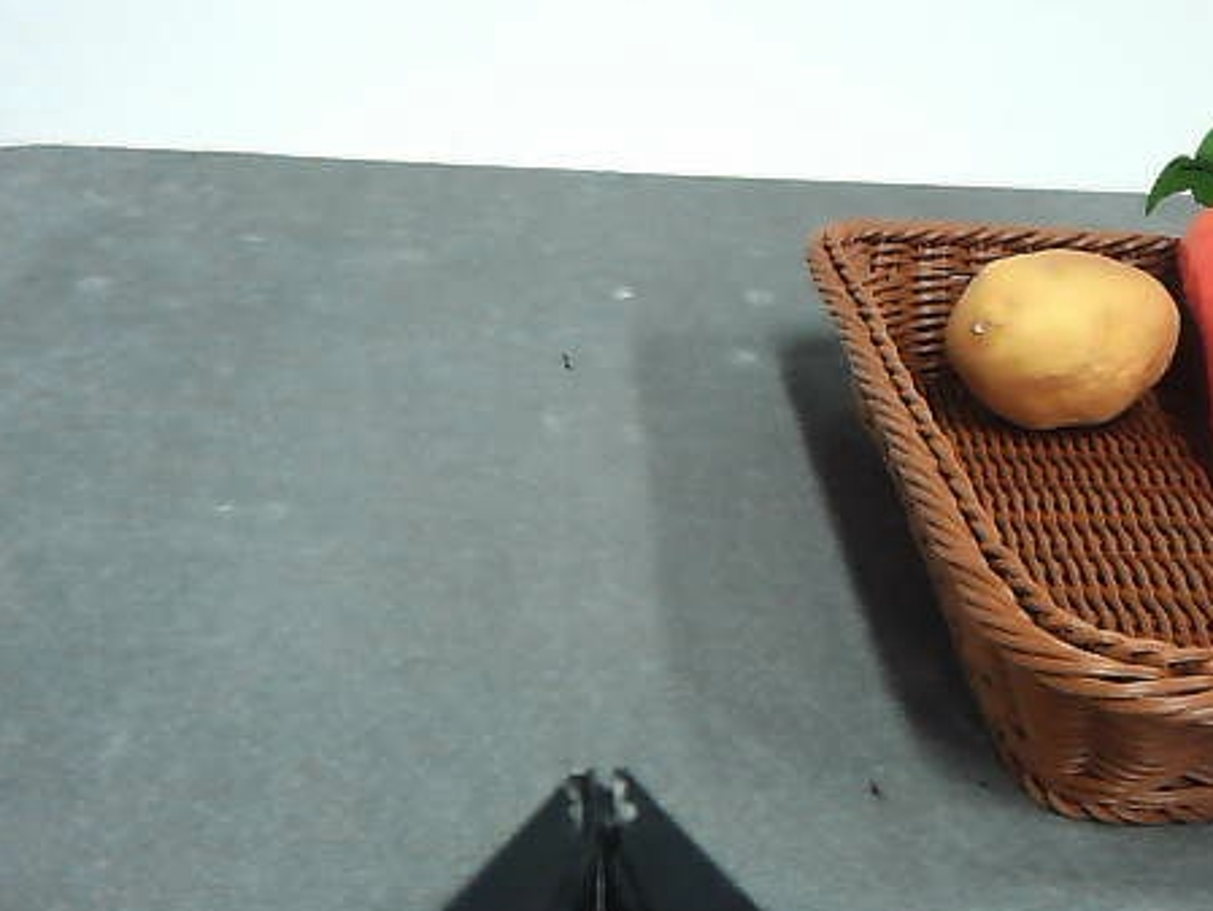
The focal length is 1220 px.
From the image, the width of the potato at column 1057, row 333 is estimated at 8 cm.
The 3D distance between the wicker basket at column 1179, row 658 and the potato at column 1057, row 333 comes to 20 cm.
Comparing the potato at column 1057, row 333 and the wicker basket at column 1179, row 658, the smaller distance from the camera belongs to the wicker basket.
